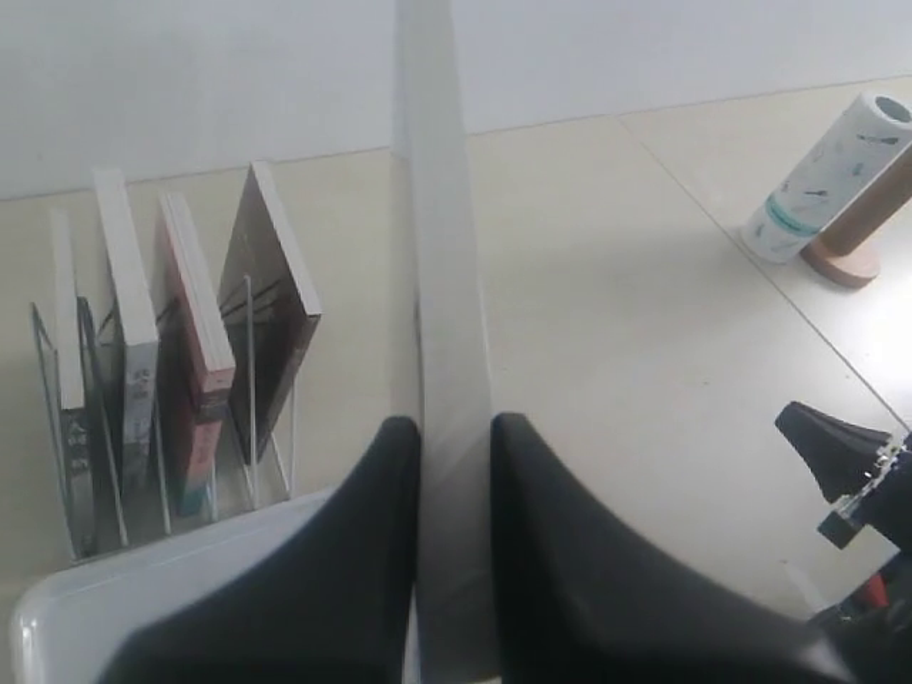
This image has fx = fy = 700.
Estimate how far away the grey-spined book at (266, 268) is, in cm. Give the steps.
Actual size ≈ 18.4 cm
Opposite edges: (256, 162), (280, 408)
Size in the image = sqrt((280 - 256)^2 + (408 - 162)^2) = 247 px
Depth = focal length * actual size / size in the image = 700 * 18.4 / 247 = 52.1 cm
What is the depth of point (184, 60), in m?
0.675
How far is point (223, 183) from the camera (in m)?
0.783
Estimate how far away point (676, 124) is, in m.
1.139
